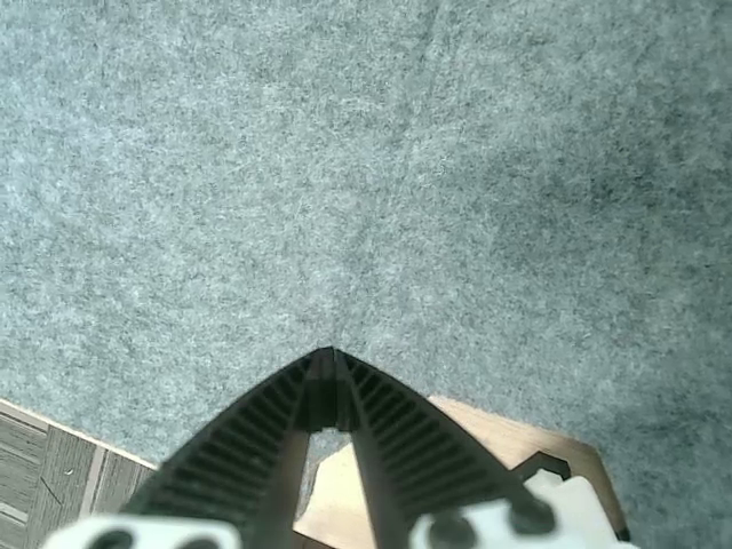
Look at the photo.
> Is it the point at (339, 69) or the point at (109, 467) that's closer to the camera?
point at (339, 69)
> depth check: the point at (84, 281) vs the point at (567, 301), which is farther
point at (84, 281)
> Are the camera and the point at (70, 315) separated by more than 10 cm?
yes
> What is the direct line distance between the point at (429, 476) and the point at (70, 315) (cm)? Just the number.
23.9
> Would the point at (348, 45) be farther from the viewpoint than the point at (429, 476)?
yes
> How much distance lies between the point at (339, 69) and the point at (109, 467), point to point (cm)? Just the number.
114.5
